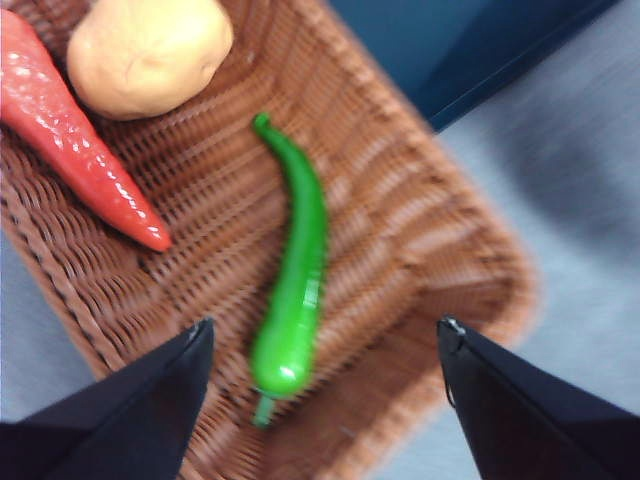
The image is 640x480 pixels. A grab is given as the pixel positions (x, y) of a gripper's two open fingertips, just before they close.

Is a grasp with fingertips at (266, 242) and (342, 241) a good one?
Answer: Yes

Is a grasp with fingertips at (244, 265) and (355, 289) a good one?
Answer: Yes

